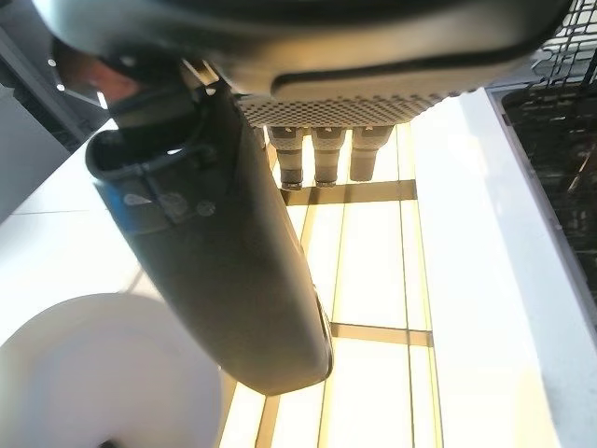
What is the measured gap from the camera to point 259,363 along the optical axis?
0.084 meters

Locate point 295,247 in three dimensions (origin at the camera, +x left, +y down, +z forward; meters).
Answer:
(0.001, 0.004, 0.079)

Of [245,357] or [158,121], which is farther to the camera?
[245,357]

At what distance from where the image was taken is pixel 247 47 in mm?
47

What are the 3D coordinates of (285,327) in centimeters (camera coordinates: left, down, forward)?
(0.3, 2.7, 8.1)

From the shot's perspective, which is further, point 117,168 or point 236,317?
point 236,317

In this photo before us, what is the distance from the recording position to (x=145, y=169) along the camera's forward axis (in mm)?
50

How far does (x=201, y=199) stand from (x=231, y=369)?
5.6 cm

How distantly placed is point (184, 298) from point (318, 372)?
0.186 ft

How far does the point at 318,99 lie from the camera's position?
0.062 metres

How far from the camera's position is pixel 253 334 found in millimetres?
76

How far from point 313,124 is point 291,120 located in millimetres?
11

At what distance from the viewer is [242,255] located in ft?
0.208

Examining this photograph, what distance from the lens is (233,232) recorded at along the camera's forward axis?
2.39 inches

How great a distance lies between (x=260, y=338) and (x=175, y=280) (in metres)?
0.029

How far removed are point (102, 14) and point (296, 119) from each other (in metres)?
0.053

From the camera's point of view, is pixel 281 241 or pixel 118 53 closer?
pixel 118 53

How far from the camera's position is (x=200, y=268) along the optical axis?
0.202 feet

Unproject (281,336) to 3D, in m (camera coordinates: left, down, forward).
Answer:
(0.005, 0.030, 0.081)

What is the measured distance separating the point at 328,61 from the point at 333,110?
0.095ft

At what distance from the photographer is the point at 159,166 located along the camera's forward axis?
51 mm
